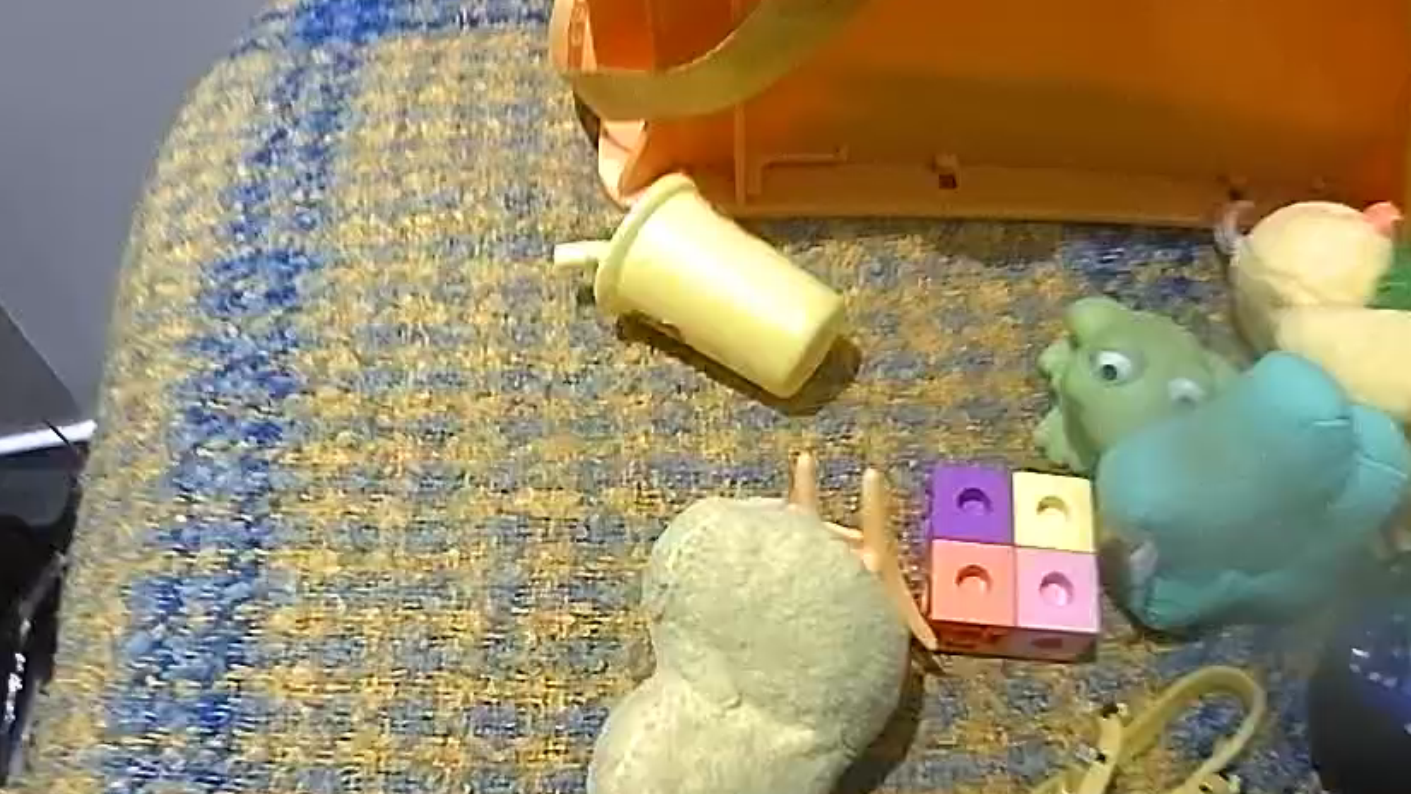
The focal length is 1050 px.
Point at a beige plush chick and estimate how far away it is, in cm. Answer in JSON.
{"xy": [749, 693], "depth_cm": 19.7}
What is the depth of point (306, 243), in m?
0.290
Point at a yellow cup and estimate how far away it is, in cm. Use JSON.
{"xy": [724, 283], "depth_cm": 24.0}
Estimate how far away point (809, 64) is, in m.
0.248
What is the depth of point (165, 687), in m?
0.239
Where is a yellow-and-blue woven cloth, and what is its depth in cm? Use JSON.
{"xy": [425, 428], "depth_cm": 26.0}
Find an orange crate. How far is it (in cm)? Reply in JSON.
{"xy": [1040, 86], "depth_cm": 24.9}
